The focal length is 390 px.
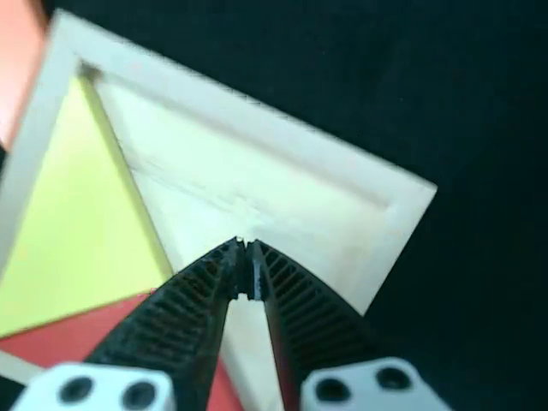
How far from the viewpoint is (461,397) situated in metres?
0.147

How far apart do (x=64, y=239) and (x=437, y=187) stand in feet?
0.408

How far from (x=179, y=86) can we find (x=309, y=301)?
2.95 inches

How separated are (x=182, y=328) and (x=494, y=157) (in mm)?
109

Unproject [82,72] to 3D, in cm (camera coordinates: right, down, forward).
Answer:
(-5.7, -3.9, 11.9)

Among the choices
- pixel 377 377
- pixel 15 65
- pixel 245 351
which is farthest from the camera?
pixel 245 351

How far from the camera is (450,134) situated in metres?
0.126

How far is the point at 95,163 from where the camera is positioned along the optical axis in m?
0.124

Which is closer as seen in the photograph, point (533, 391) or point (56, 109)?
point (56, 109)

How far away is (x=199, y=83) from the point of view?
0.396 feet

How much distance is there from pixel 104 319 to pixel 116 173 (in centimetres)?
5.2

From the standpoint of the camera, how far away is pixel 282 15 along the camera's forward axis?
0.386ft

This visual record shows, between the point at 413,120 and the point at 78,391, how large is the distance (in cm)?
11.5

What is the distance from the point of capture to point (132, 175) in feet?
0.418

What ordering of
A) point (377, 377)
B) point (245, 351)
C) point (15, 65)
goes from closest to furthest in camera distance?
point (377, 377) → point (15, 65) → point (245, 351)

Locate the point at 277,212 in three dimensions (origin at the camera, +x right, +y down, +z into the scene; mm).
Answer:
(3, 4, 131)

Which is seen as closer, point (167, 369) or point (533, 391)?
point (167, 369)

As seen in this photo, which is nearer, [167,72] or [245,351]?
[167,72]

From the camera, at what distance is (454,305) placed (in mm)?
139

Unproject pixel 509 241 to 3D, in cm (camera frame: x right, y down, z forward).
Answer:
(8.2, 1.4, 13.4)

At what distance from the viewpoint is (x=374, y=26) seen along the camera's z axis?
11.8 centimetres

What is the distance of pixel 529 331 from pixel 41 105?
18.3 centimetres

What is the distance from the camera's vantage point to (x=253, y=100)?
122 millimetres
